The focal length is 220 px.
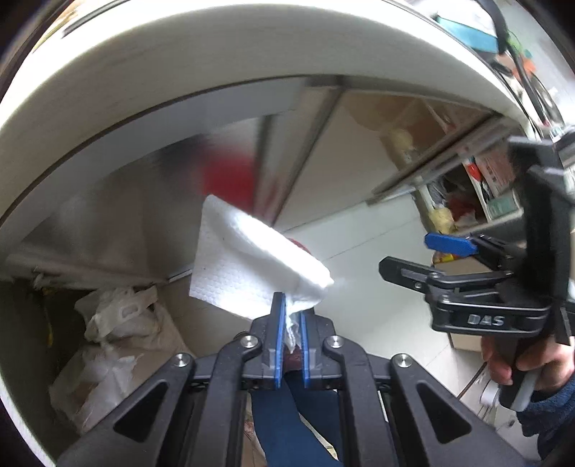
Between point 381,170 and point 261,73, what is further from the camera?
point 381,170

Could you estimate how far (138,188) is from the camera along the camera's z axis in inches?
5.97

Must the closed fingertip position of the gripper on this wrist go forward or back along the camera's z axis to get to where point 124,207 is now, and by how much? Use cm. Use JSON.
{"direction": "forward", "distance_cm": 3.4}

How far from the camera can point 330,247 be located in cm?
84.8

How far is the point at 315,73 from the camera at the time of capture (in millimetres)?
98

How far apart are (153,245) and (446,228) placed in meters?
1.115

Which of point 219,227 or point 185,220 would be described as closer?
point 219,227

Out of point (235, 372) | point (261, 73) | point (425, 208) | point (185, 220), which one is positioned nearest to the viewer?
point (235, 372)

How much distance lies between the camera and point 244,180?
24.9 cm

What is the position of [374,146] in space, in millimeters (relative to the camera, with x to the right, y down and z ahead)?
(130, -151, 306)

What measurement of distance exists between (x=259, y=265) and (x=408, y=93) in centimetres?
22.0

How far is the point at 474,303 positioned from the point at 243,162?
22.1 centimetres

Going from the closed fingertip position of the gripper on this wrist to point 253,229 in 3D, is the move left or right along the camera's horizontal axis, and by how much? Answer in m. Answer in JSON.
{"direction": "left", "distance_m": 0.022}

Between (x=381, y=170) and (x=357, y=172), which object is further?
(x=381, y=170)

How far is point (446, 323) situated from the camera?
0.090 meters

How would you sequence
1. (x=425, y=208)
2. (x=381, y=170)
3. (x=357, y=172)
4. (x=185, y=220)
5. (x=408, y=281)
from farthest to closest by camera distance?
1. (x=425, y=208)
2. (x=381, y=170)
3. (x=357, y=172)
4. (x=185, y=220)
5. (x=408, y=281)

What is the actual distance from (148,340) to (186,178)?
540 mm

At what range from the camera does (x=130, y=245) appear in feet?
0.848

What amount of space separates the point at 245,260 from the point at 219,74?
0.103 m

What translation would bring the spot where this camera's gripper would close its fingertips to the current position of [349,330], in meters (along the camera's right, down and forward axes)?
(0.227, 0.315, 0.668)

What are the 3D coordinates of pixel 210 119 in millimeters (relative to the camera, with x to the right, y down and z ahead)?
(-49, -74, 111)

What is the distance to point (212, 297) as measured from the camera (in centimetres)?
13.2

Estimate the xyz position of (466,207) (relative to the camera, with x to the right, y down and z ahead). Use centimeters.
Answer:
(79.9, -15.9, 76.3)

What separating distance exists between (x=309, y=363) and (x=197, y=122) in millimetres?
137

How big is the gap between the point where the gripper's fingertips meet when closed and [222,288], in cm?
4.4

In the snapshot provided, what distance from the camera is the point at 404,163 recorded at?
493mm

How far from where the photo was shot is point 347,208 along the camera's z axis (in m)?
0.891
